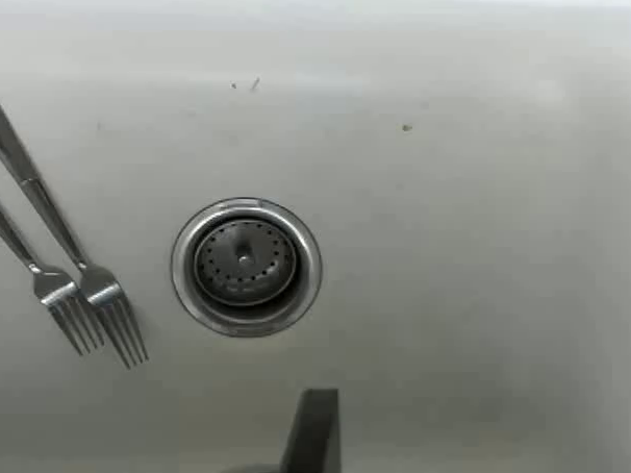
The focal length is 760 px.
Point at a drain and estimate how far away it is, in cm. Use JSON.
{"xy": [244, 266], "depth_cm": 59.5}
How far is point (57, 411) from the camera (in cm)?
59.7
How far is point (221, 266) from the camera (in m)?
0.592
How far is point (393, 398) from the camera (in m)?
0.652
